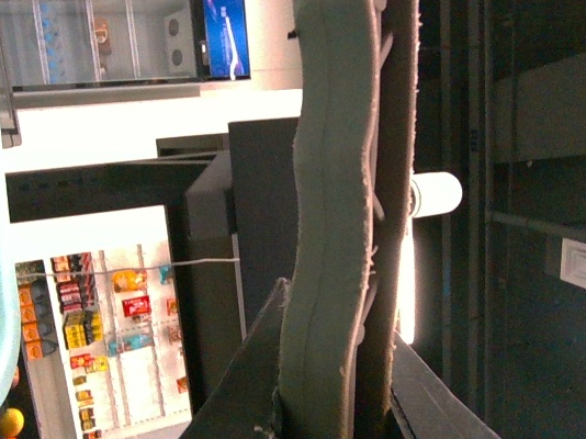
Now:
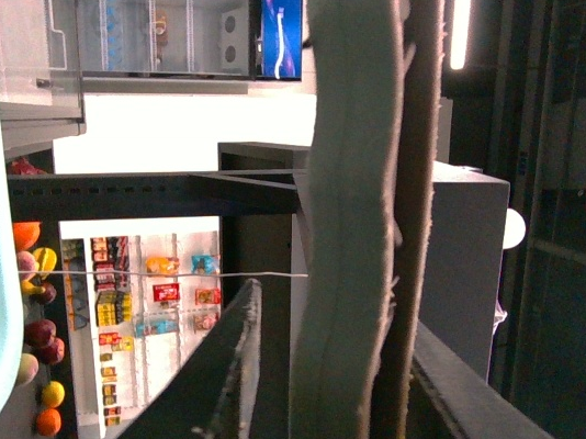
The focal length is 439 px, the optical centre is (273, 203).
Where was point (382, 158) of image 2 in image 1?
moved
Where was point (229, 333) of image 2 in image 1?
on the gripper
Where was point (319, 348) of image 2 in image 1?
on the gripper
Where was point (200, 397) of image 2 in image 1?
on the gripper
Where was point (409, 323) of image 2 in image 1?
on the gripper
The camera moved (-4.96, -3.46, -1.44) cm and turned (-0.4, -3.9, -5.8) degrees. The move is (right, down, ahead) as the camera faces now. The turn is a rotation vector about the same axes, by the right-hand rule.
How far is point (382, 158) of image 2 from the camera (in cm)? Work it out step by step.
Match in image 1: it moved, so can't triangulate
Depth ≈ 7.0 cm
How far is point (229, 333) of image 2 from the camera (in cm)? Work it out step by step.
Match in image 1: it moves with the camera, so can't triangulate
Depth ≈ 8.4 cm
